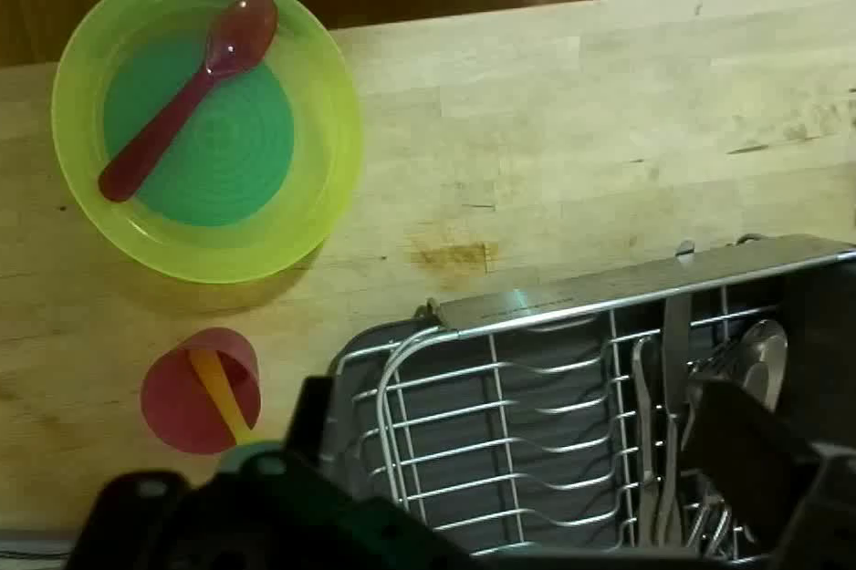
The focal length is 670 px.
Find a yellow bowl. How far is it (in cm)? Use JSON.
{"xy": [237, 206], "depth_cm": 44.1}
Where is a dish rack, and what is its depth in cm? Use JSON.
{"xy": [480, 430], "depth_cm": 50.3}
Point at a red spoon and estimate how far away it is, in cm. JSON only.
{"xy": [241, 33], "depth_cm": 40.1}
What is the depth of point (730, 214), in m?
0.52
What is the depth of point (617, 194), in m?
0.50
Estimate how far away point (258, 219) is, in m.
0.44
